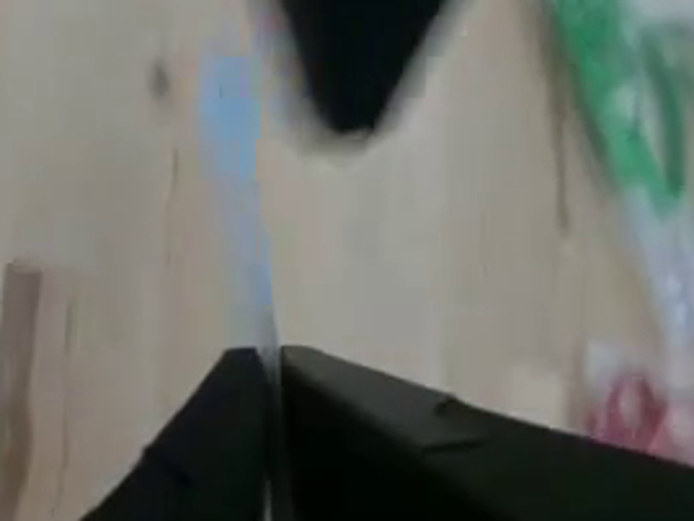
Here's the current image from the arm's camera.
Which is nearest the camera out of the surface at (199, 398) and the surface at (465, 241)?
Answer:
surface at (199, 398)
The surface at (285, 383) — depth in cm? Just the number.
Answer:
9.3
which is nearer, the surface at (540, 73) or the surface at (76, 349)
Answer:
surface at (76, 349)
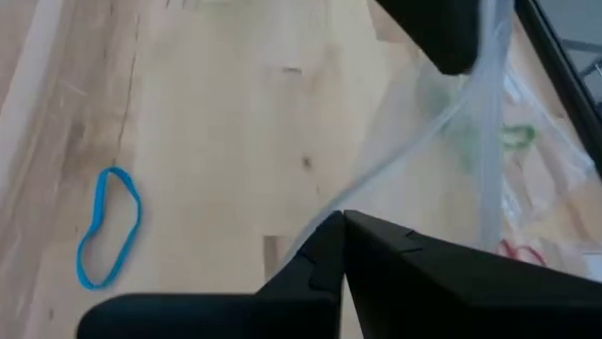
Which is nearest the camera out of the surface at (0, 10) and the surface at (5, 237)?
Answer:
surface at (5, 237)
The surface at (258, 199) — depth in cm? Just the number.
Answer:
24.8
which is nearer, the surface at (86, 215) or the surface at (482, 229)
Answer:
surface at (86, 215)
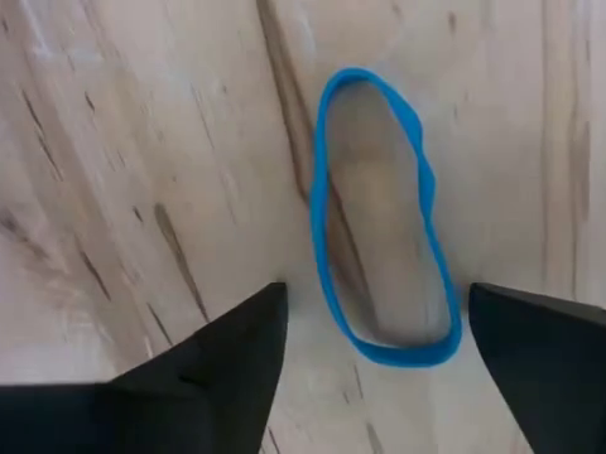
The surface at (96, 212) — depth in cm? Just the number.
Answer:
10.5
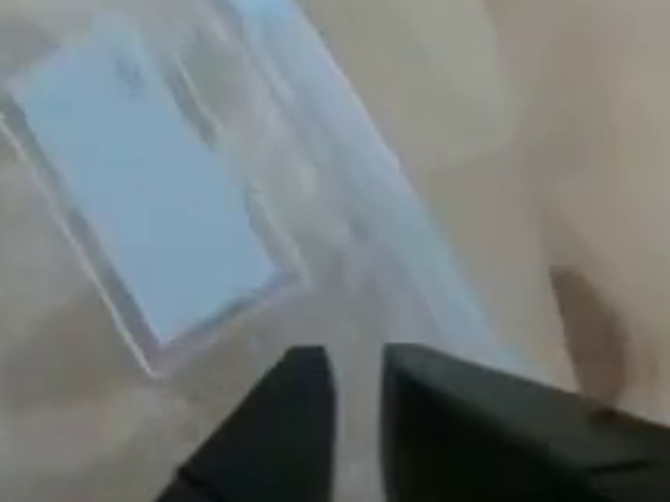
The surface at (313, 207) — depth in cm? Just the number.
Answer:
16.0
